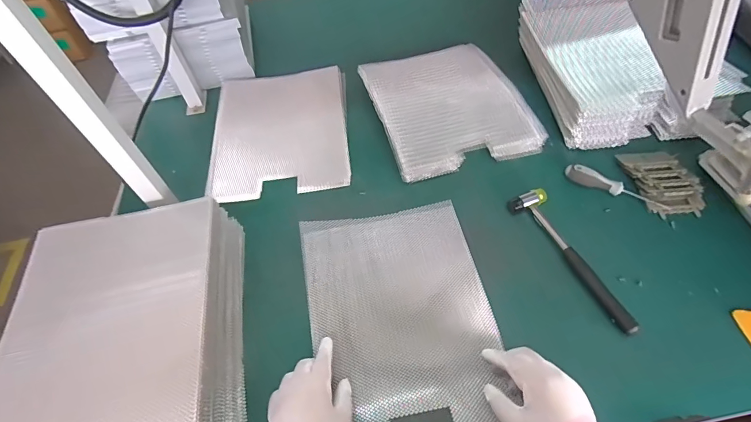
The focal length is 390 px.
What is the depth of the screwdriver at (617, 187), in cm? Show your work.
Opposite edges: (567, 166), (670, 209)
True size across the view ≈ 18.3 cm
Apparent size = √((670 − 567)² + (209 − 166)²) = 112 px
Distance = focal length × true size / apparent size = 390 × 18.3 / 112 = 63.7 cm
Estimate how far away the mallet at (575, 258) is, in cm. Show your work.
Opposite edges: (515, 197), (638, 329)
True size across the view ≈ 26.7 cm
Apparent size = √((638 − 515)² + (329 − 197)²) = 180 px
Distance = focal length × true size / apparent size = 390 × 26.7 / 180 = 57.9 cm
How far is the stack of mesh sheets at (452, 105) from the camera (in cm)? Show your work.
Opposite edges: (357, 68), (547, 137)
True size across the view ≈ 39.7 cm
Apparent size = √((547 − 357)² + (137 − 68)²) = 202 px
Distance = focal length × true size / apparent size = 390 × 39.7 / 202 = 76.6 cm
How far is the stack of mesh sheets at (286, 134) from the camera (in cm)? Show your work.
Opposite edges: (212, 141), (348, 142)
True size across the view ≈ 26.7 cm
Apparent size = √((348 − 212)² + (142 − 141)²) = 136 px
Distance = focal length × true size / apparent size = 390 × 26.7 / 136 = 76.6 cm
